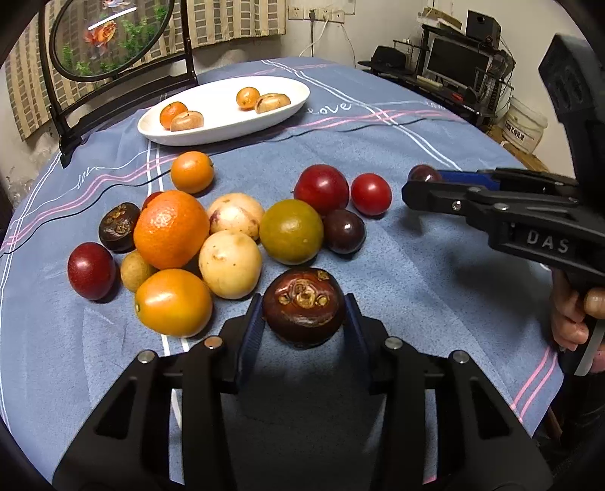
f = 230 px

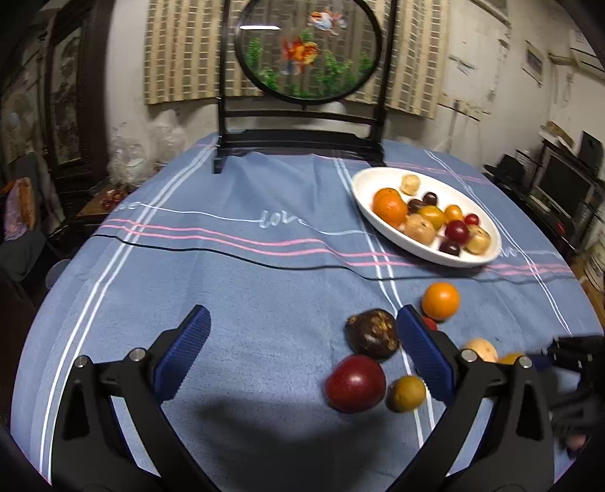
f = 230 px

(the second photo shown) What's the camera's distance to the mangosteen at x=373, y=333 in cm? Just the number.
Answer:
16.0
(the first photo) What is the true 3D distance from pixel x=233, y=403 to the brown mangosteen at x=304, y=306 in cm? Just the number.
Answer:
6.4
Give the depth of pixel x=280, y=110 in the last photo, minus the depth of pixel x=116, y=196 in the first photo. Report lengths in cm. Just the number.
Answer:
24.2
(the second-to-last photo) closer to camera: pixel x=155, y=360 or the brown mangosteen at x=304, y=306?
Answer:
pixel x=155, y=360
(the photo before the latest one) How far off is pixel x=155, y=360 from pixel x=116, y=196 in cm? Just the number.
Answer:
21.0
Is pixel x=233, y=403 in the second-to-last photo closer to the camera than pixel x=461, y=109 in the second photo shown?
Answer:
Yes.
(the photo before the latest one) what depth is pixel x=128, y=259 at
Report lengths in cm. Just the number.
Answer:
11.9
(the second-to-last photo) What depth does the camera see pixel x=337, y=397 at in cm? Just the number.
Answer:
9.4
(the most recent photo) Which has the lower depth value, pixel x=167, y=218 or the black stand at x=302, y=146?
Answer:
pixel x=167, y=218
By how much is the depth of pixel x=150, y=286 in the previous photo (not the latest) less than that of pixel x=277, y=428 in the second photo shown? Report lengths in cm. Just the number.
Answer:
2.4
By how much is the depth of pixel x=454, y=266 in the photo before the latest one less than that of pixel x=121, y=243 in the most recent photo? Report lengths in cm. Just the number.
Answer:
8.0
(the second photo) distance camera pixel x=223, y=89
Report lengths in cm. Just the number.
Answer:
37.7
